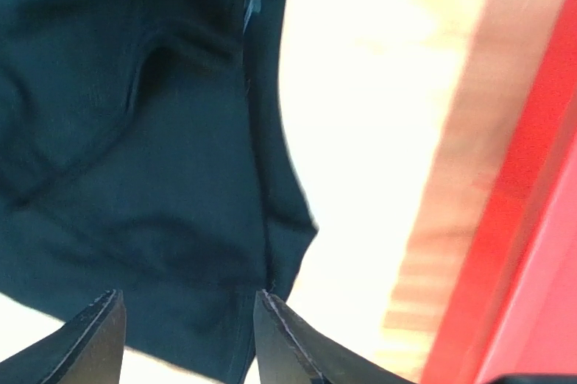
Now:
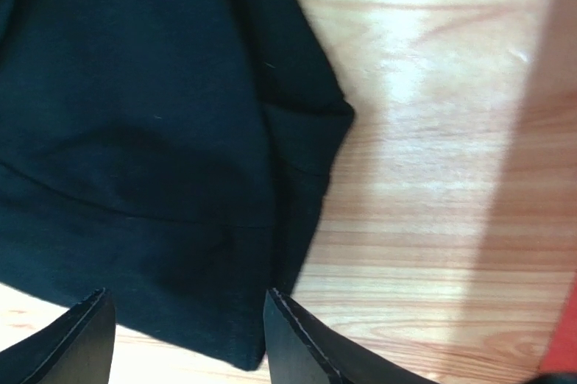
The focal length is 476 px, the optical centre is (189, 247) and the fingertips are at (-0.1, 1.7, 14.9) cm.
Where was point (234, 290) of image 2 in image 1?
[235, 337]
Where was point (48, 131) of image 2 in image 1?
[113, 214]
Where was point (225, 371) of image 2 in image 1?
out of view
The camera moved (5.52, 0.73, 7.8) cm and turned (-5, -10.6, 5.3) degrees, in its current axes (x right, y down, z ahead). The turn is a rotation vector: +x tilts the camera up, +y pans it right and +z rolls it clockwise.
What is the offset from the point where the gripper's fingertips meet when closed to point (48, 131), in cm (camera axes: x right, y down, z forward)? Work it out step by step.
Match in image 1: (113, 214)
Lens distortion: small
With the camera's turn undone = (113, 214) rotated by (5, 10.6, -5.3) degrees = (197, 176)
Shift in x = 197 - 48 = 149 px
Pixels from centre = 197 - 189 = 8 px
Depth = (focal length × move right - pixels from centre × move ahead) / shift = (476 × 5.52 - 8 × 7.8) / 149 = (2627.52 - 62.4) / 149 = 2565.12 / 149 = 17.2 cm
Right of the camera = (x - centre x) × depth / focal length = (48 - 189) × 17.2 / 476 = -5.1 cm
Down from the camera = (y - centre y) × depth / focal length = (131 - 247) × 17.2 / 476 = -4.2 cm
Offset = (right, down, depth) - fingertips = (-5.1, -4.2, 17.2) - (-0.1, 1.7, 14.9) = (-5.0, -5.9, 2.3) cm
Between the fingers? no
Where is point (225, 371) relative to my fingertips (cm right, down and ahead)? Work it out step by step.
Match in image 1: out of view, so can't triangulate
Depth ≈ 21.3 cm
Right of the camera = (x - centre x) × depth / focal length = (225 - 189) × 21.3 / 476 = 1.6 cm
Down from the camera = (y - centre y) × depth / focal length = (371 - 247) × 21.3 / 476 = 5.5 cm
Offset = (right, down, depth) - fingertips = (1.6, 5.5, 21.3) - (-0.1, 1.7, 14.9) = (1.7, 3.8, 6.4) cm
Between the fingers? no
